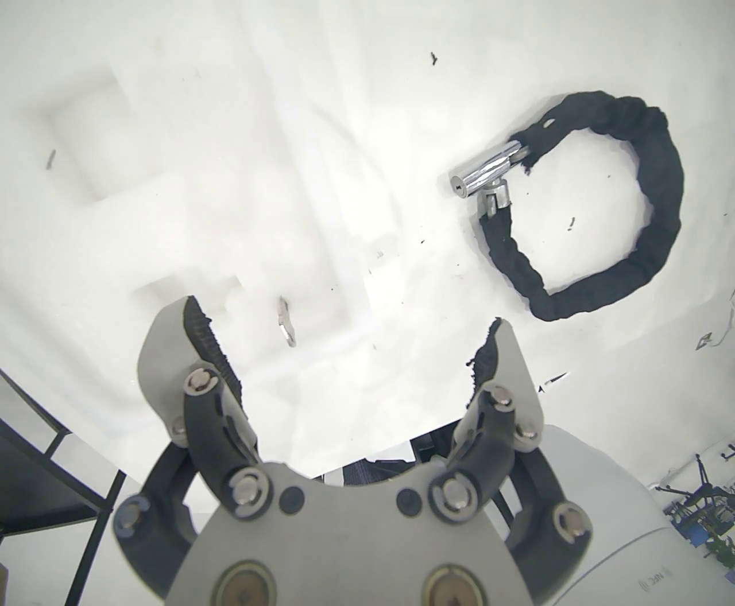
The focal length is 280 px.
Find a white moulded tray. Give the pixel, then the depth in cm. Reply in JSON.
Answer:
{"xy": [173, 189], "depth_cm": 14.8}

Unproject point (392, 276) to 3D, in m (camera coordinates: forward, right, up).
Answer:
(0.220, 0.033, 0.024)

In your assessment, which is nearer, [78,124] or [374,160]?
[78,124]

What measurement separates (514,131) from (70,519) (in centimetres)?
110.2

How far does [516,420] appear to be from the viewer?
0.080 metres

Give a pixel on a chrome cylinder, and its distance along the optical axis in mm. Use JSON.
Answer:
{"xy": [482, 172], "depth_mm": 182}

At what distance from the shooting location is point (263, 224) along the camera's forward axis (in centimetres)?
17.2

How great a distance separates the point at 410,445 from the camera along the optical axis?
76.5 centimetres

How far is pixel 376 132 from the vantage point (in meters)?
0.169

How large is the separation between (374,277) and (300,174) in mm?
91

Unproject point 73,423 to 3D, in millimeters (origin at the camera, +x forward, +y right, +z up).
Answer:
(215, -236, -98)

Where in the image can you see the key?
(285, 328)

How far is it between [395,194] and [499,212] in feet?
0.260

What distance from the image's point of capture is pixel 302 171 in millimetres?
167

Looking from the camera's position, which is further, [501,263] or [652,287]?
[652,287]

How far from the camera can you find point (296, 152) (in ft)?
0.532

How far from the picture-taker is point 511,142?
0.596 ft

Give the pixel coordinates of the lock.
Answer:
(663, 189)

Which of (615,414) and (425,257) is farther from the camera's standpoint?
(615,414)

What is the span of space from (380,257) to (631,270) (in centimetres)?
26.6

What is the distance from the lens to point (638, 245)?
10.48 inches
